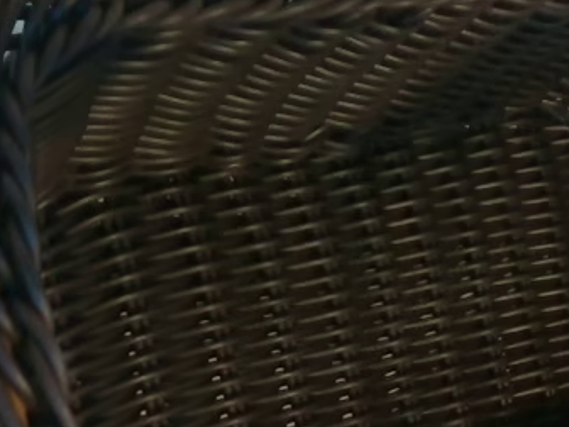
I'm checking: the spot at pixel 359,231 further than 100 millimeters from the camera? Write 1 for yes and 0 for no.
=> 1
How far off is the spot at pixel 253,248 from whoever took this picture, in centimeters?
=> 21.7 centimeters
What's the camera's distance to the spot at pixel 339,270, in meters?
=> 0.228 meters
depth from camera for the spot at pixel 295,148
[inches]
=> 8.6 inches
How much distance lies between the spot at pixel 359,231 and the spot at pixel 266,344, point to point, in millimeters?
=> 39 millimeters
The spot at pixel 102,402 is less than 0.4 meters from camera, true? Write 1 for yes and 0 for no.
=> 1
